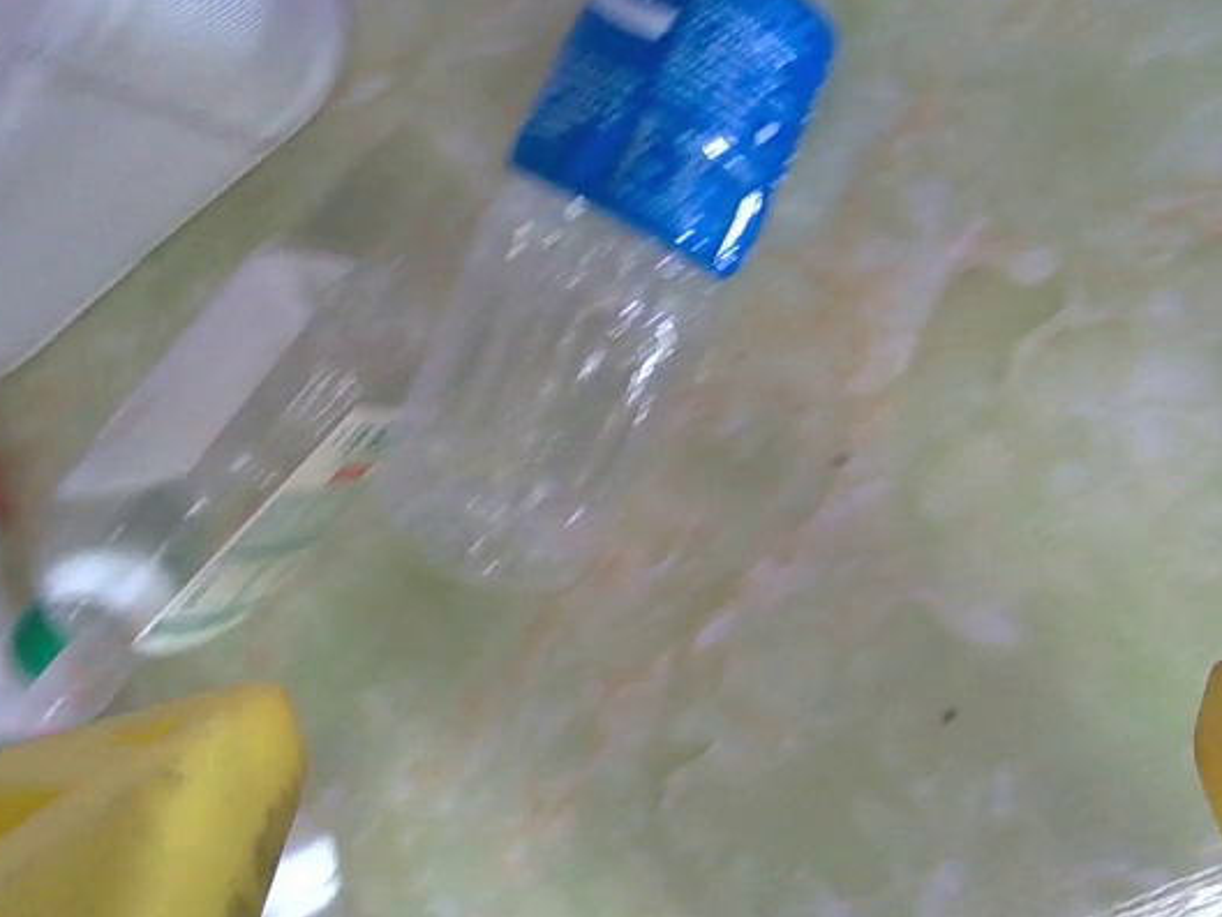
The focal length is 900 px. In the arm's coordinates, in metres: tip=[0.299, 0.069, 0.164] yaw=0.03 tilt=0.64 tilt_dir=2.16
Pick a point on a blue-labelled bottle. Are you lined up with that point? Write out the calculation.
Blue-labelled bottle: pixel (641, 192)
Where the gripper would land, going straight down: (959, 553)
Gap right in the image ≈ -0.059 m
Gap up in the image ≈ 0.087 m
Image right, in the arm's axes = (cos(yaw), sin(yaw)) = (cos(0.03), sin(0.03)) = (1.000, 0.030)
Image up, in the arm's axes = (-sin(yaw), cos(yaw)) = (-0.030, 1.000)
Move = gap right * image right + gap up * image up = -0.059 * (1.000, 0.030) + 0.087 * (-0.030, 1.000) = (-0.062, 0.085) m
Goal = tip + move = (0.299, 0.069) + (-0.062, 0.085) = (0.237, 0.154) m
Length of the move = sqrt((-0.062)^2 + 0.085^2) = 0.105 m
Lined up (within 0.02 m)? 0.105 >= 0.02, so no
